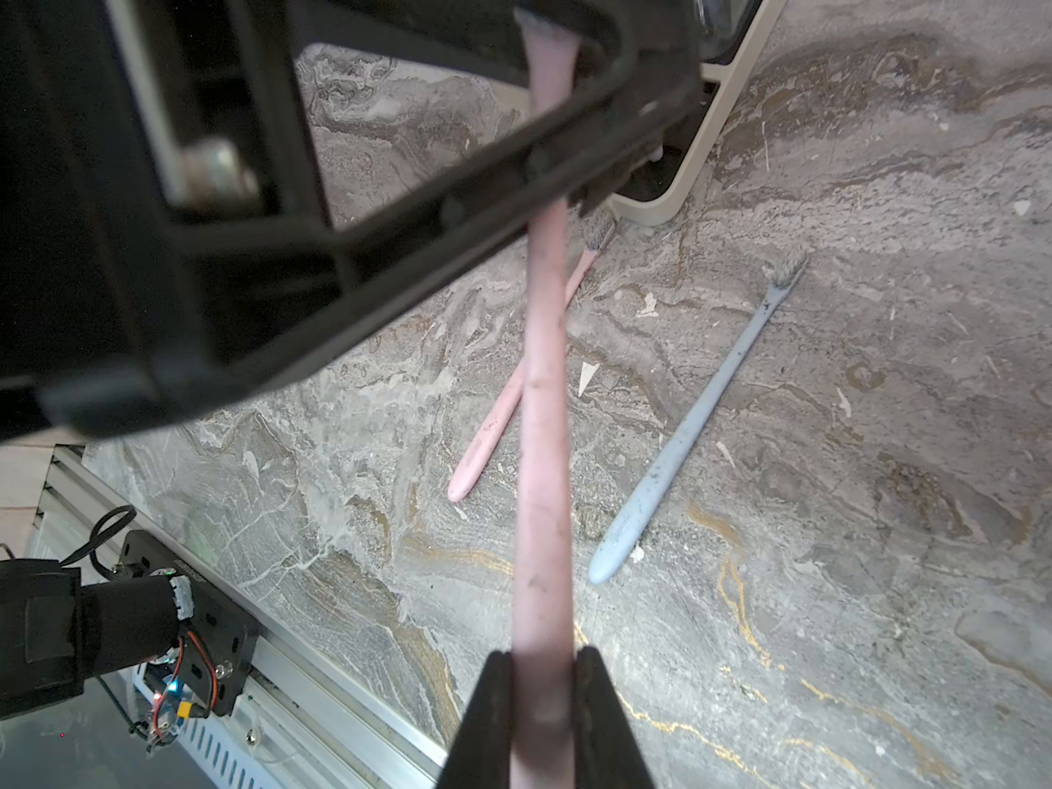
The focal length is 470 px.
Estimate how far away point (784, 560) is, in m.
0.218
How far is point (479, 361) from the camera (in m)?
0.306
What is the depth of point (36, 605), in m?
0.291
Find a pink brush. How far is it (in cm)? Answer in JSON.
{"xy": [483, 444], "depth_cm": 28.9}
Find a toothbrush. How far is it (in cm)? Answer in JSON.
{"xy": [636, 514], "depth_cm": 24.2}
